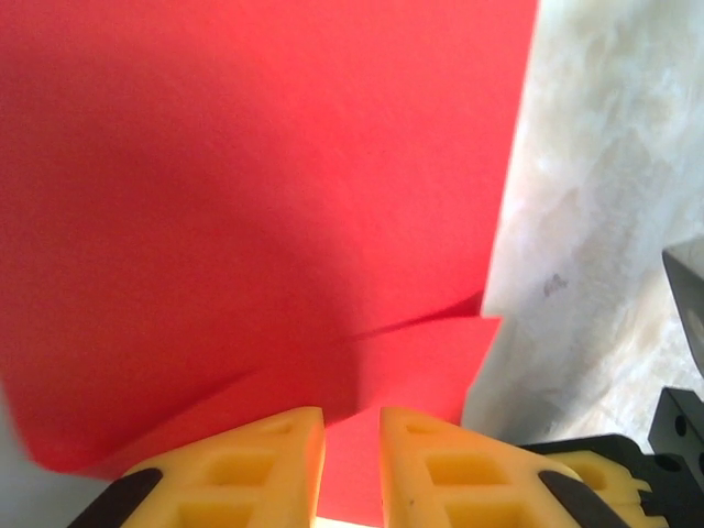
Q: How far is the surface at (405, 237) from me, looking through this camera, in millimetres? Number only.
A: 87
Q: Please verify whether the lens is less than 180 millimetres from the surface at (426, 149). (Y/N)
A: Y.
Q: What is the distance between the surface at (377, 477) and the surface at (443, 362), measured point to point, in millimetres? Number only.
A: 33
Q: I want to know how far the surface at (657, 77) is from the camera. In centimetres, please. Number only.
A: 13.6
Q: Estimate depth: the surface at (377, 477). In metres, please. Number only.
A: 0.108
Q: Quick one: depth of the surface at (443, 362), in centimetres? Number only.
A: 10.7
